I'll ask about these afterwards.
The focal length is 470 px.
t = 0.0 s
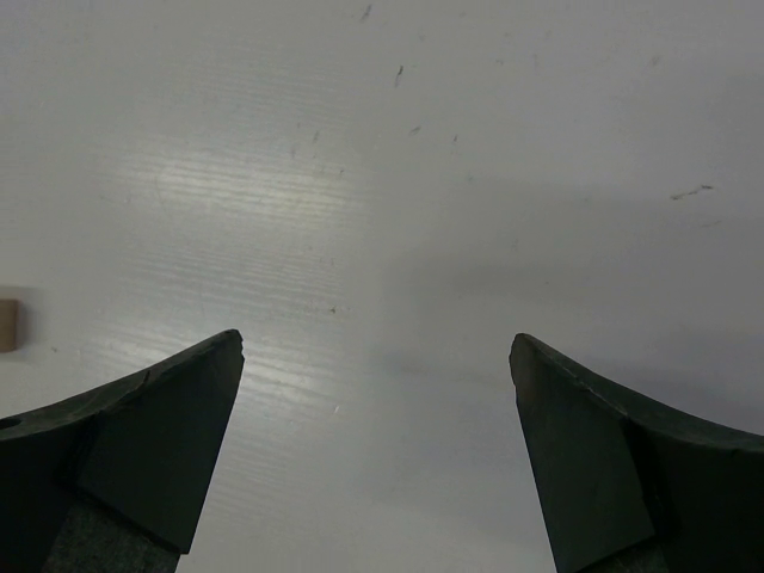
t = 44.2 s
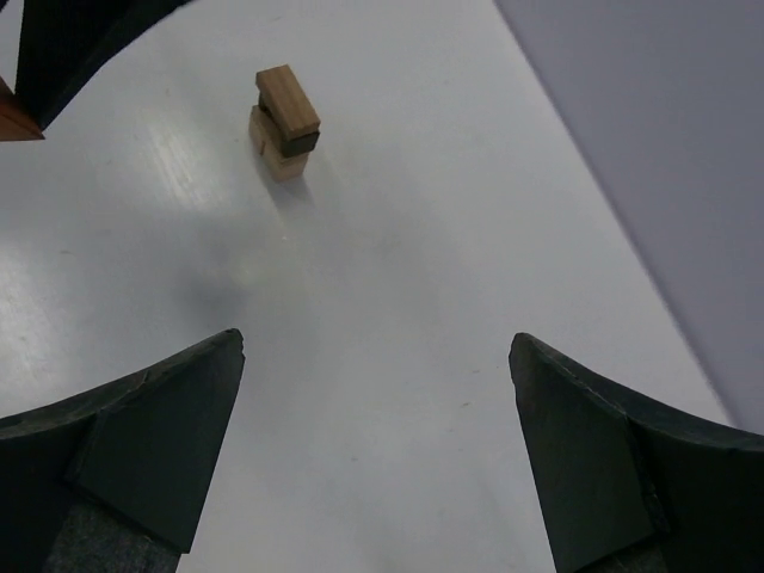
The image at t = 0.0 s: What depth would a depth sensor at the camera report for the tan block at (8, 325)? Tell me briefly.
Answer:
Maybe 25.8 cm.
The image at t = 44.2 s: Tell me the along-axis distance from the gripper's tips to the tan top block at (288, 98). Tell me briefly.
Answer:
Looks like 28.4 cm.
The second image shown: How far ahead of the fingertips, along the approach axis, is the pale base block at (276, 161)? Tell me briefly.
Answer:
28.1 cm or so.
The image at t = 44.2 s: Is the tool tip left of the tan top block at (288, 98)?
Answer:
No
